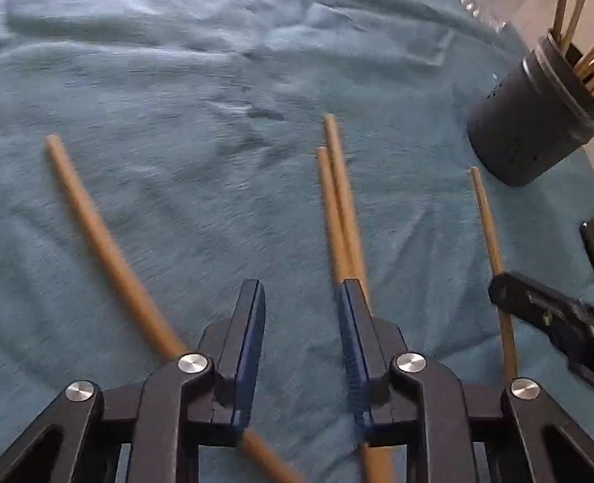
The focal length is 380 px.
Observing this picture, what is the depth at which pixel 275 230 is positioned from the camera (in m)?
0.173

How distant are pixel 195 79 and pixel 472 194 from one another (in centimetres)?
18.9

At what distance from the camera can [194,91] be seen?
0.602ft

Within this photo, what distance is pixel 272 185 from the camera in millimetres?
181

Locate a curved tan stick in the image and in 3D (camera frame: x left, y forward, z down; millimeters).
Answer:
[102,238], at (78, 138, 1)

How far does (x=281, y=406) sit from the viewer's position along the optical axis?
0.474 feet

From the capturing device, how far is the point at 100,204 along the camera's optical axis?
0.146 meters

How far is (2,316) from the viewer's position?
0.114m

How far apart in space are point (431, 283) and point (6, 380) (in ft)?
0.672

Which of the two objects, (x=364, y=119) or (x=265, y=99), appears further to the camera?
(x=364, y=119)

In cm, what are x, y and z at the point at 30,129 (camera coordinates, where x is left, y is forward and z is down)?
(12.8, 14.2, -4.9)

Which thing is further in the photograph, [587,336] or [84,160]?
[84,160]

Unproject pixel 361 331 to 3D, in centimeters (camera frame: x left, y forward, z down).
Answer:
(-1.6, 9.6, 2.4)

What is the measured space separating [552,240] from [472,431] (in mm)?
249

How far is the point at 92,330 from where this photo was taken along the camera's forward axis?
12.8cm

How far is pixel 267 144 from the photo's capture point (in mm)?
188

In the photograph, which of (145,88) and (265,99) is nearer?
(145,88)

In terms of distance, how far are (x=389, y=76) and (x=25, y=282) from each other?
255 millimetres
